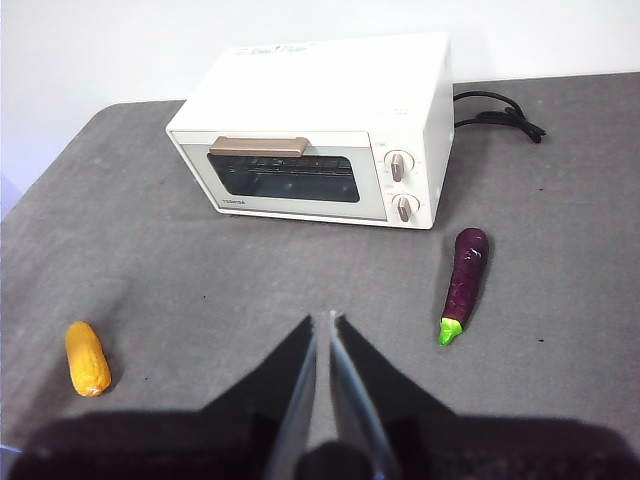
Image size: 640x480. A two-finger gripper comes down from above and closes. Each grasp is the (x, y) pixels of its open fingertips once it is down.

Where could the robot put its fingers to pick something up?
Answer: [[443, 285], [487, 292]]

